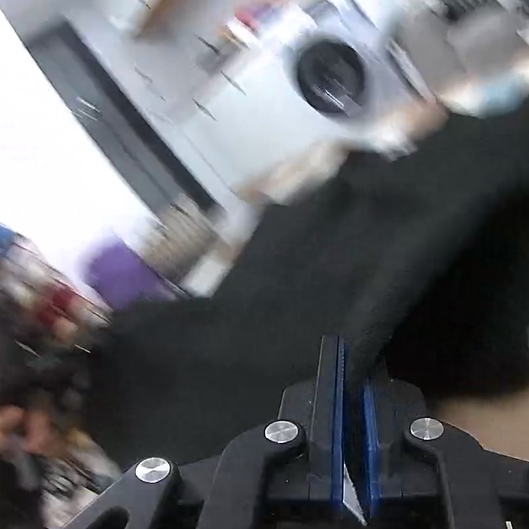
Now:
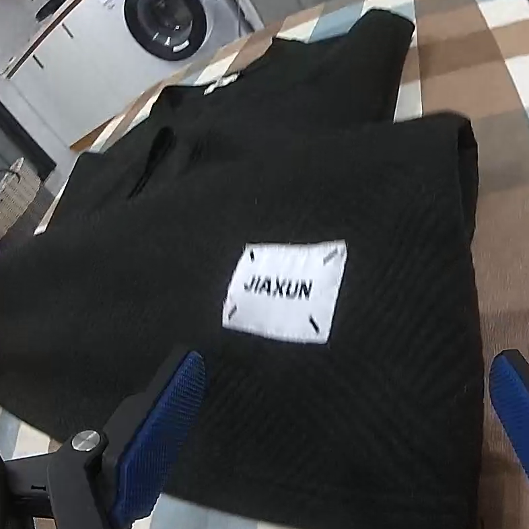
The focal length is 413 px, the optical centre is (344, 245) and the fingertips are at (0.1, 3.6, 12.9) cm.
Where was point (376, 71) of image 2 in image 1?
out of view
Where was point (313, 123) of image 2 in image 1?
[480, 188]
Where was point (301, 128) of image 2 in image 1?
[471, 192]
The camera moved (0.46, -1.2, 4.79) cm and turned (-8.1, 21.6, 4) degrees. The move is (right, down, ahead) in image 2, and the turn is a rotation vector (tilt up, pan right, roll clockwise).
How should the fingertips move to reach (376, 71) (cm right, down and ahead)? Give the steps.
Match in image 1: out of view, so can't triangulate
Depth by eye ≈ 30.5 cm
Right of the camera ≈ 2.5 cm
Down from the camera ≈ -13.8 cm
From the fingertips = (right, down, depth) − fingertips = (2.5, -13.8, 30.5) − (0.1, 3.6, 12.9) = (2.4, -17.4, 17.6) cm
Would the fingertips close on that exact spot? no
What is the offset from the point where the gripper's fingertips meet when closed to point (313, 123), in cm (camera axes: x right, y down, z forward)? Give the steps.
Match in image 1: (480, 188)
Lens distortion: small
Without the rotation = (480, 188) rotated by (8.1, -21.6, -4) degrees = (315, 127)
Shift in y = 127 − 123 = 4 px, too small to triangulate
Depth by eye ≈ 29.8 cm
Right of the camera ≈ -2.3 cm
Down from the camera ≈ -9.1 cm
From the fingertips = (right, down, depth) − fingertips = (-2.3, -9.1, 29.8) − (0.1, 3.6, 12.9) = (-2.4, -12.7, 16.9) cm
Would the fingertips close on that exact spot? no
